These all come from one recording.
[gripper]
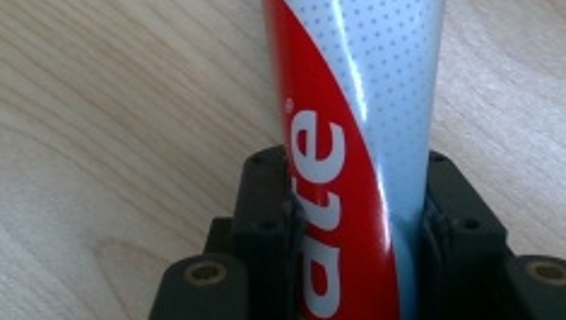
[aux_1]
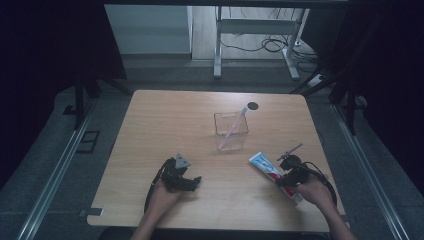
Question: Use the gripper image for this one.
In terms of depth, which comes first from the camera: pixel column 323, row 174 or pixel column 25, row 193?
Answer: Pixel column 323, row 174 is in front.

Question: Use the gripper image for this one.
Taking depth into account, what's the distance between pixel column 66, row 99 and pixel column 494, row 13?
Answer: Straight line: 103 millimeters.

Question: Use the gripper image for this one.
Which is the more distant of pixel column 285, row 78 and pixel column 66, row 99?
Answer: The farther one is pixel column 66, row 99.

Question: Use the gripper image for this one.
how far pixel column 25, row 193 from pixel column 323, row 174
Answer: That's roughly 86 millimeters.

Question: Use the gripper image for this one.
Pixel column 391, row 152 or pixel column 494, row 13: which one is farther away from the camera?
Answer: Pixel column 494, row 13 lies farther out.

